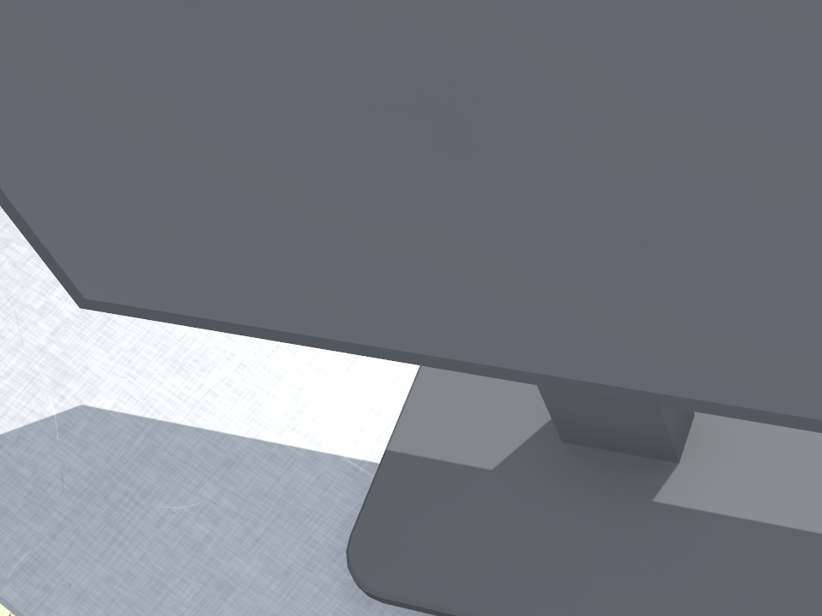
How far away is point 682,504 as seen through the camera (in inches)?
29.92

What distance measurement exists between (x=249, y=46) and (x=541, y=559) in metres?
0.28

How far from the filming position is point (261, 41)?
0.59m

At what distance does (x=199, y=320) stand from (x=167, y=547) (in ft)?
0.38

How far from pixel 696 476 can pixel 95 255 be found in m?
0.28

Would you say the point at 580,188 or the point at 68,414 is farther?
the point at 68,414

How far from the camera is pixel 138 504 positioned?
33.73 inches

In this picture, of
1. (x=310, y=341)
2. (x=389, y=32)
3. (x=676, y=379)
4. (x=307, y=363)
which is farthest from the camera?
(x=307, y=363)

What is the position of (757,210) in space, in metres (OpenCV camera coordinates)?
(0.113, -0.032, 0.575)

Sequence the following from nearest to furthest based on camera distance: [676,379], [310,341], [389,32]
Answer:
[389,32] → [676,379] → [310,341]

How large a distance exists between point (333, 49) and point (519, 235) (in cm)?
10.5

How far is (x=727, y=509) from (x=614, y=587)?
5.9 centimetres

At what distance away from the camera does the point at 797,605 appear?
71.9 centimetres

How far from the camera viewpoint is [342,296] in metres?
0.73

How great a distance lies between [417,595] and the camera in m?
0.77

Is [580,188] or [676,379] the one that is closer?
[580,188]

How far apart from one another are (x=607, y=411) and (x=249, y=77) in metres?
0.23

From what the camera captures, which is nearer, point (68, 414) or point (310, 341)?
point (310, 341)

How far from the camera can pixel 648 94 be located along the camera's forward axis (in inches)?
21.44

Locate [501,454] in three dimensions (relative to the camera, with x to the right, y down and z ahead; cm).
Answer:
(4.1, 6.6, 80.1)

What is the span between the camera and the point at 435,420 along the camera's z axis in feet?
2.70

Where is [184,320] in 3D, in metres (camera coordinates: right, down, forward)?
(-0.103, 0.006, 0.805)

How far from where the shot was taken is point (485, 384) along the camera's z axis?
0.82m
